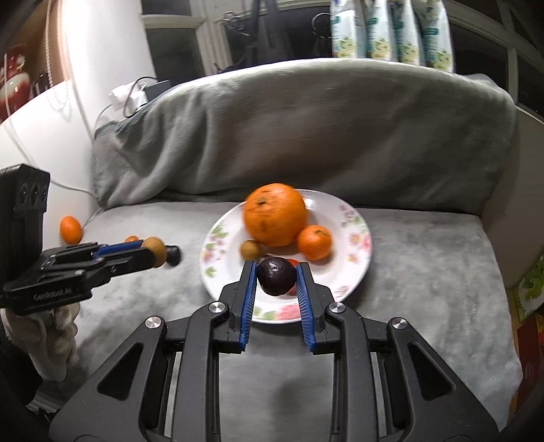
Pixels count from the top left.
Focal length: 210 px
Which of the spot at pixel x=192, y=70 and the spot at pixel x=366, y=297 is at the greater distance from the camera?
Answer: the spot at pixel x=192, y=70
So how far is the spot at pixel x=376, y=191 from the spot at pixel x=366, y=297? (Unit: cm)
Answer: 14 cm
Can you estimate how far the spot at pixel x=206, y=323 is from the spot at pixel x=116, y=142? (Unit: cm)
Answer: 44 cm
Between the spot at pixel x=438, y=172 and the spot at pixel x=127, y=261, how far is it? (Unit: cm)
Answer: 34 cm
Quick sanity check: the spot at pixel x=127, y=261 more than 6.7 cm out from the camera? Reply YES or NO.
Answer: YES
What's the range from the camera to the spot at pixel x=376, y=191? (Unit: cm)
Answer: 26 cm
Is the spot at pixel x=116, y=142 at less than 19 cm from the camera? Reply YES or NO.
Answer: NO
